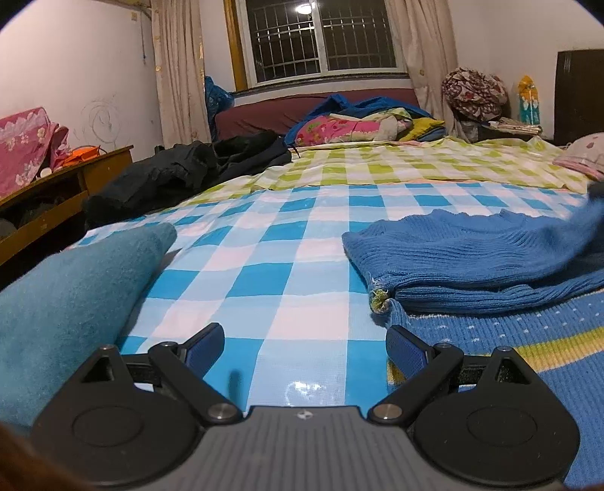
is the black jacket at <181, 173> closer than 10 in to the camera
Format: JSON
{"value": false}
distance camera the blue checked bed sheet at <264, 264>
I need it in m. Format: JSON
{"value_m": 0.29}
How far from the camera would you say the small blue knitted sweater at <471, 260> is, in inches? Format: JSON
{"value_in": 8}
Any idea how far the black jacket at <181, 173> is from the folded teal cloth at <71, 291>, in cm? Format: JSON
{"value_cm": 52}
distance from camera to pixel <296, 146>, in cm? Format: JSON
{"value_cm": 178}
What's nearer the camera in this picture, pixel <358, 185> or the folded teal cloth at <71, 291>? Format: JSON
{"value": "folded teal cloth at <71, 291>"}
